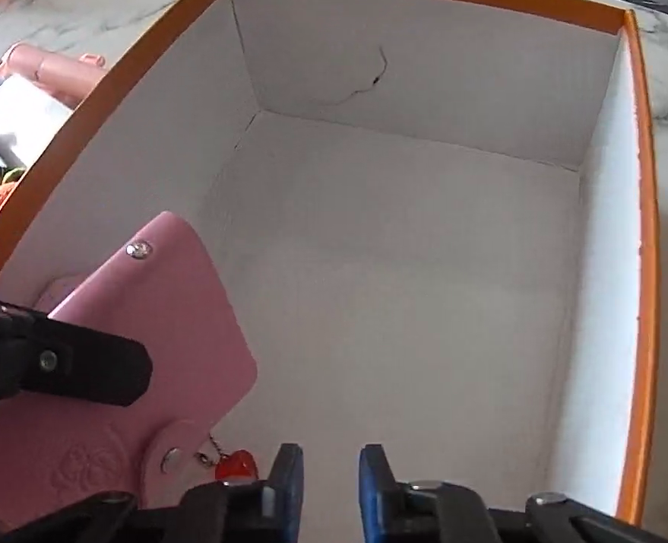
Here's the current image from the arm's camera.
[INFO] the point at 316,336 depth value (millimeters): 260
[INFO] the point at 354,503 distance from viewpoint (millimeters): 215
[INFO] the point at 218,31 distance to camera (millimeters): 286
